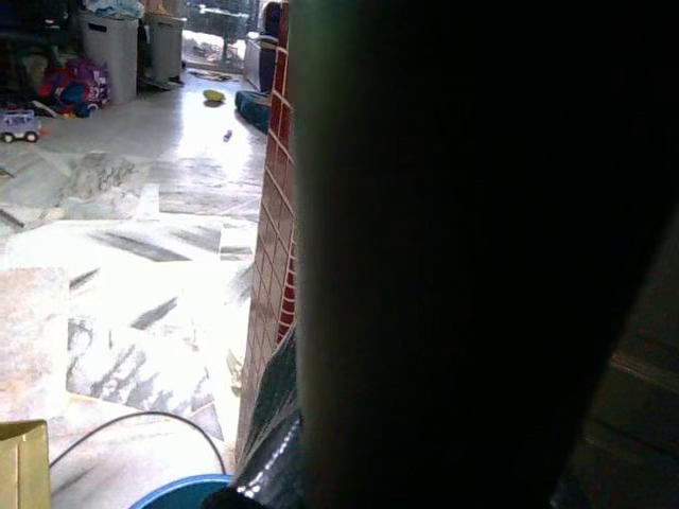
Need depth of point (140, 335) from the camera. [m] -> 1.095
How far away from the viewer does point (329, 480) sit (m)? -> 0.065
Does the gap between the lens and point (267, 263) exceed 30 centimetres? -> Yes.
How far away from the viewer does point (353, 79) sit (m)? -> 0.049
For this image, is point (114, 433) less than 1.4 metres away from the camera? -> Yes.
